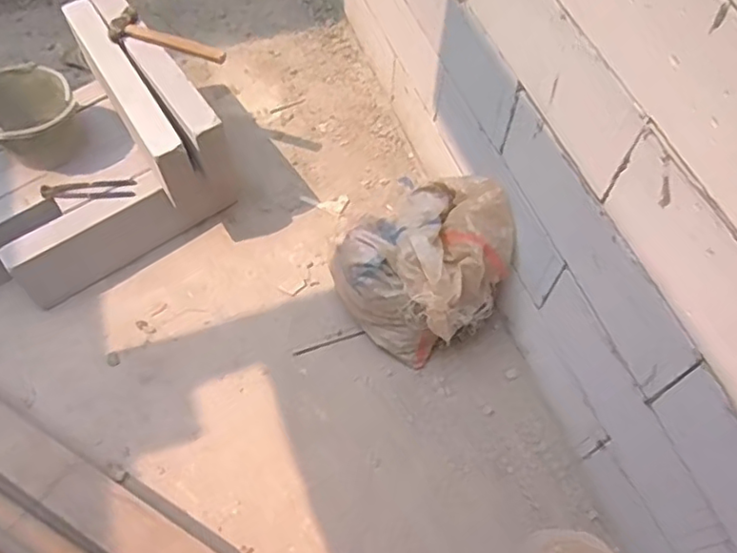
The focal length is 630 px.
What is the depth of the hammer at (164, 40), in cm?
153.0
